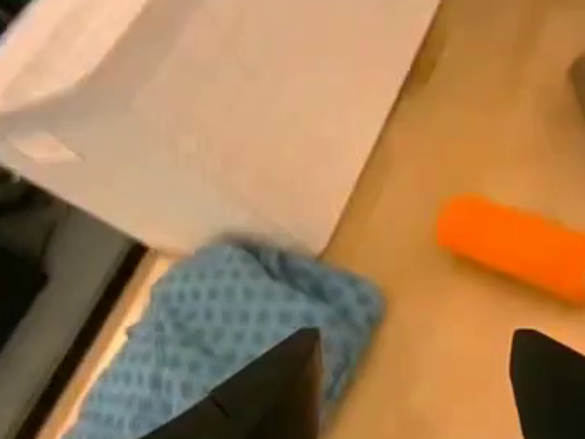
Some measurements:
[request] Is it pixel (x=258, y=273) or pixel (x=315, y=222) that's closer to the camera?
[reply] Pixel (x=258, y=273).
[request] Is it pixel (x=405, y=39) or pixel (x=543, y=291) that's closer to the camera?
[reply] Pixel (x=543, y=291).
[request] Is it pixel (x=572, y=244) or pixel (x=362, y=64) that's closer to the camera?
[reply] Pixel (x=572, y=244).
